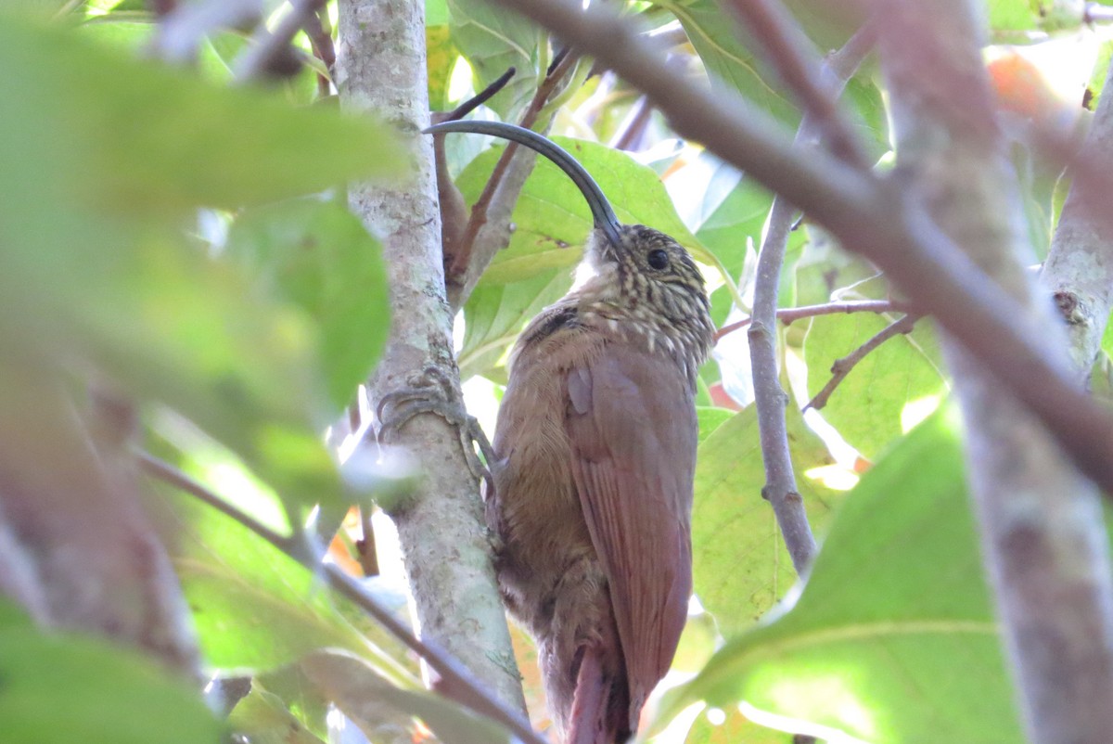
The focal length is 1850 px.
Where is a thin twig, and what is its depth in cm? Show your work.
Pixel: (764, 346)
Edges: (769, 8), (796, 570)
Span in the image = √((796 - 769)² + (570 - 8)²) = 563 px
True span ≈ 18.4 cm
Depth = focal length × true span / span in the image = 1850 × 18.4 / 563 = 60.5 cm
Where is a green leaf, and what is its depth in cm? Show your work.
Pixel: (184, 132)
Edges: (0, 58), (394, 175)
Span in the image = √((394 - 0)² + (175 - 58)²) = 411 px
True span ≈ 7.0 cm
Depth = focal length × true span / span in the image = 1850 × 7.0 / 411 = 31.5 cm
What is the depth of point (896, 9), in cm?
33.7
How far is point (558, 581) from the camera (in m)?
0.710
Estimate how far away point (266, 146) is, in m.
0.316
